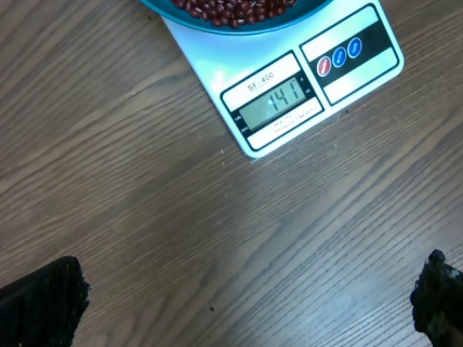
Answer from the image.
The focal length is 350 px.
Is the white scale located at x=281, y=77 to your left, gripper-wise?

Nope.

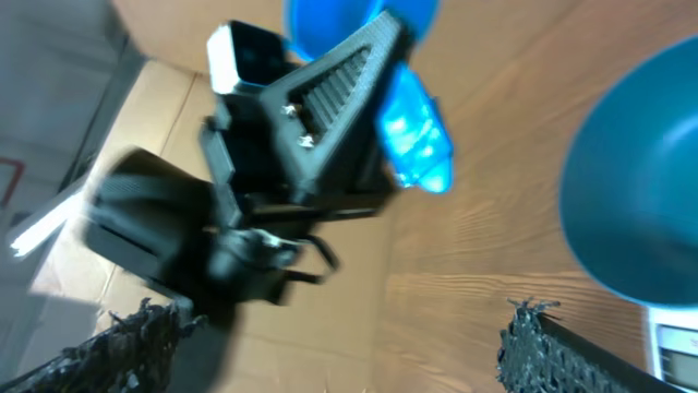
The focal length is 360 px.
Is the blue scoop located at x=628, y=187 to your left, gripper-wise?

Nope.

